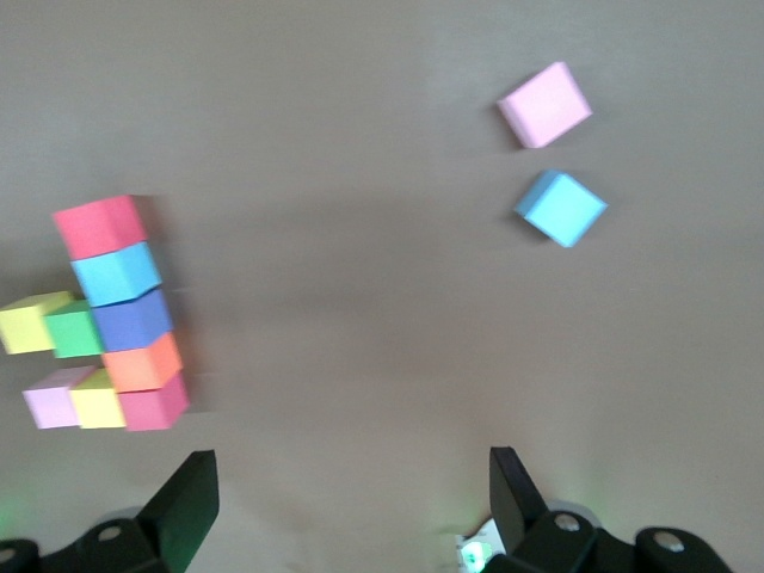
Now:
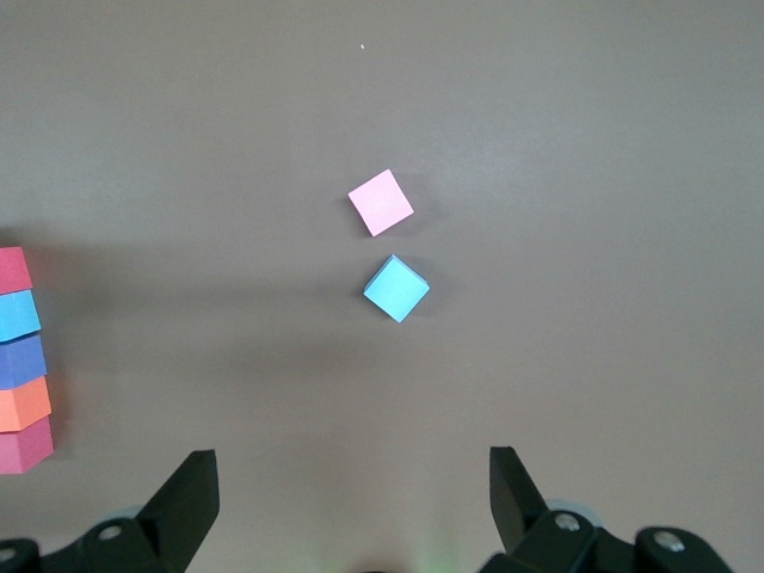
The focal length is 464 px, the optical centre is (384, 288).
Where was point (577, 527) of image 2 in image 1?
on the gripper
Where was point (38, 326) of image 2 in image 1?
[159, 280]
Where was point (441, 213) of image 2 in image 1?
[607, 113]
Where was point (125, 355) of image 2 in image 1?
[251, 304]
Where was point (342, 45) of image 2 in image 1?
out of view
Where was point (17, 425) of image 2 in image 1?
[156, 383]
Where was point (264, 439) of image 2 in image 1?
[404, 382]
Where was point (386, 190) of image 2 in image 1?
[555, 89]
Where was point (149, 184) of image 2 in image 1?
[261, 109]
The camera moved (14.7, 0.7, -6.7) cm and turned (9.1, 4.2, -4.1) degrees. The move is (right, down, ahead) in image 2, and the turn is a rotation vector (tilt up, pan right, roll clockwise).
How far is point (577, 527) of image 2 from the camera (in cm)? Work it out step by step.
Same point in image 1: it moves with the camera, so can't triangulate
Depth by eye ≈ 10.2 cm
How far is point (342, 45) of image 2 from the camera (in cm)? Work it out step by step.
Same point in image 1: out of view, so can't triangulate
Depth by eye ≈ 59.2 cm
